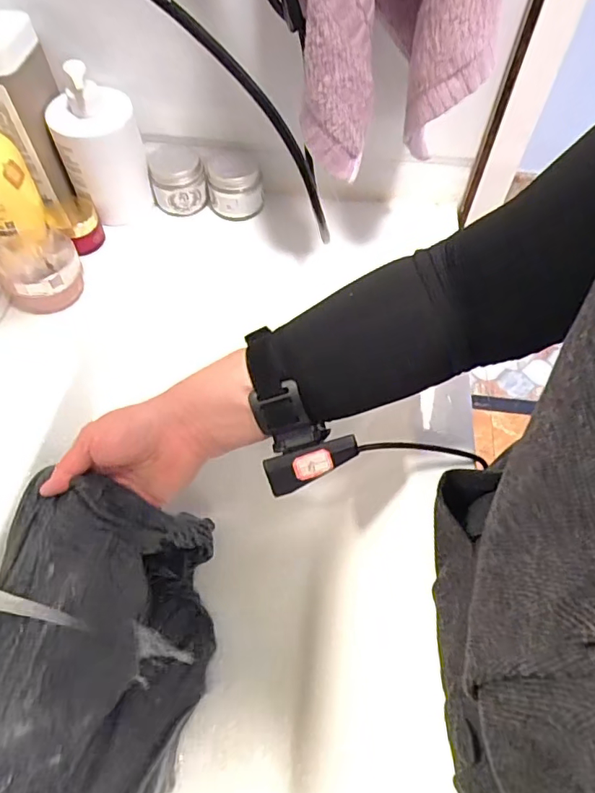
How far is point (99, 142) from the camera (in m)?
0.500
